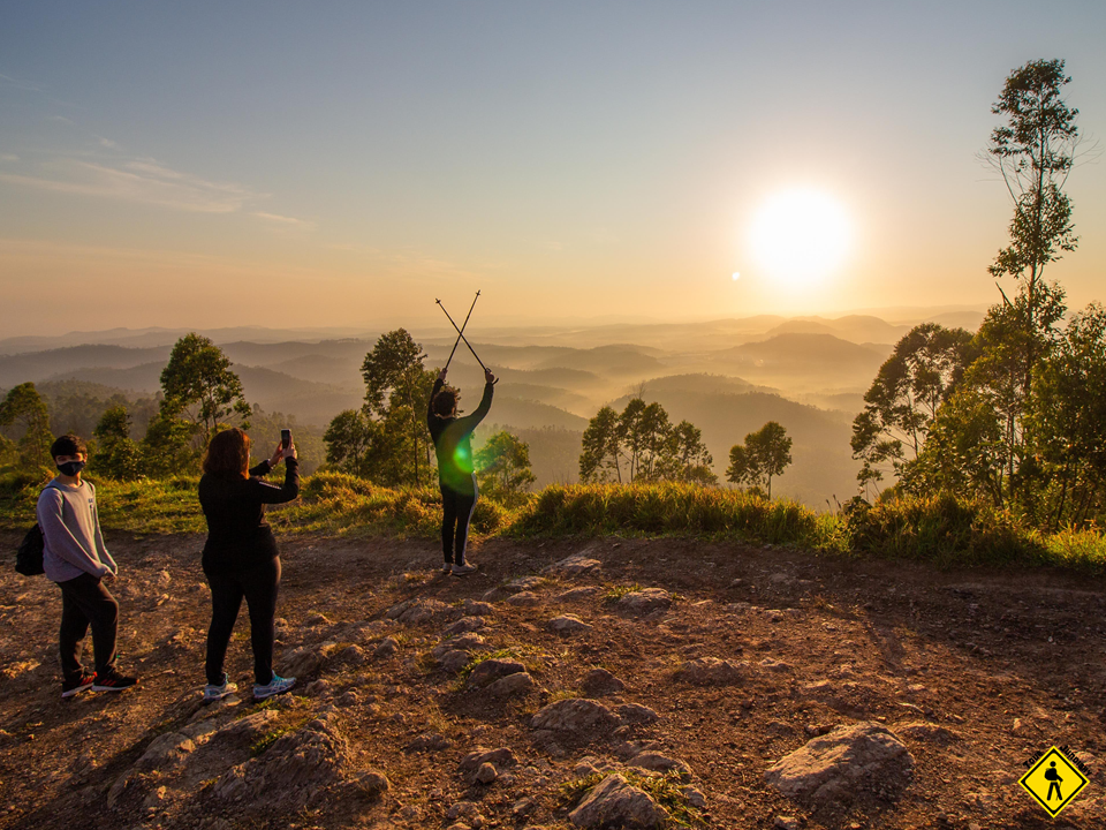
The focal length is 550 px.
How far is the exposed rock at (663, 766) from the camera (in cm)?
324.2
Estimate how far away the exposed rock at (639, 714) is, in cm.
380.7
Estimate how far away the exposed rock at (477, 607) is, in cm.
578.5
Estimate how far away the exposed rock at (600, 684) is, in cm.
426.6
